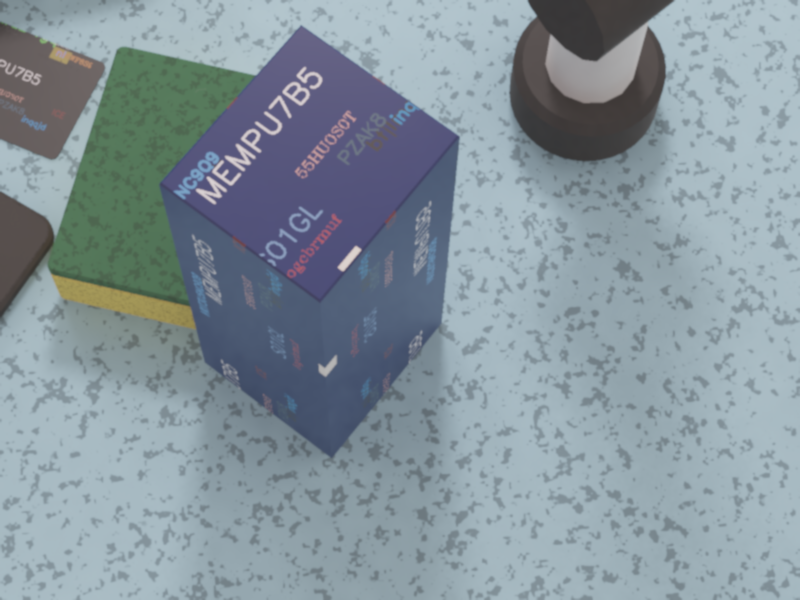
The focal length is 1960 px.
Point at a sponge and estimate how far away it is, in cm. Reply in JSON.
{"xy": [123, 179], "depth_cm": 85.5}
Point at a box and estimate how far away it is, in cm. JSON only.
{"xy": [315, 237], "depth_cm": 67.2}
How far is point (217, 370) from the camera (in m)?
0.860
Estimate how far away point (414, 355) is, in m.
0.864
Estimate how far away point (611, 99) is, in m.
0.873
